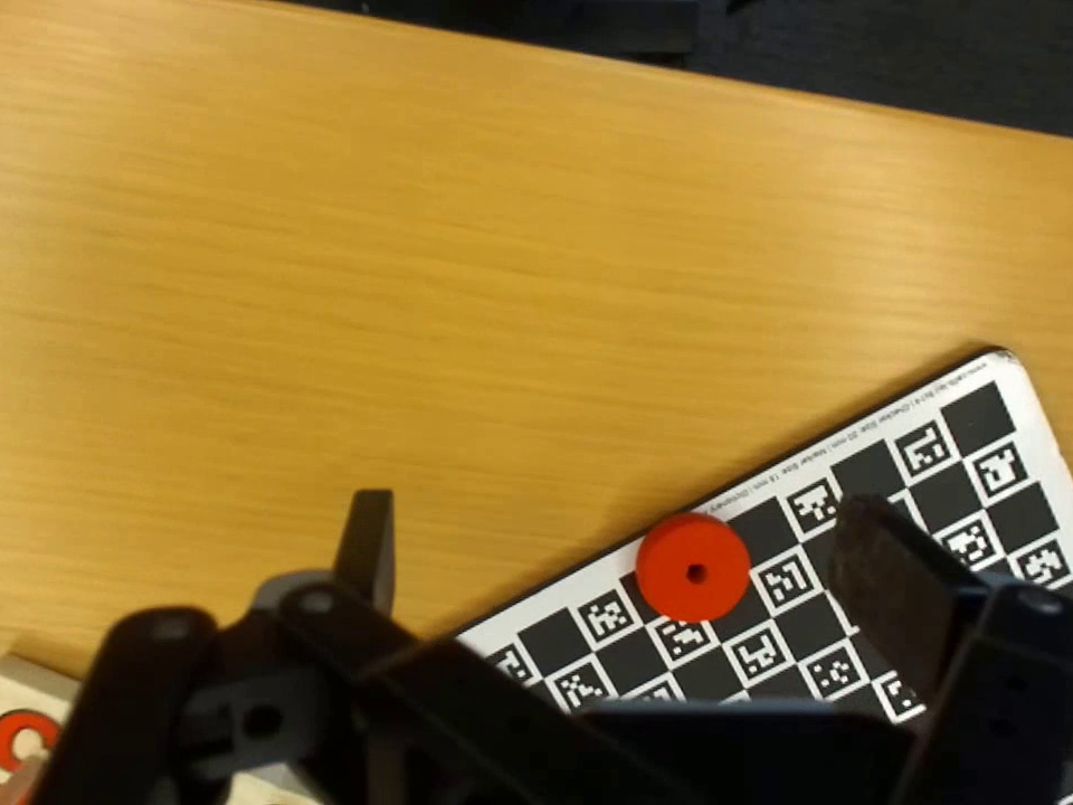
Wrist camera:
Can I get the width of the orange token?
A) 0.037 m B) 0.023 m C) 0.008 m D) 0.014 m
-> A
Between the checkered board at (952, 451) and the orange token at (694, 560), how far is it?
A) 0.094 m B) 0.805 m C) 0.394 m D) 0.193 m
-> A
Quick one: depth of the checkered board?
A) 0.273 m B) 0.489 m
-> A
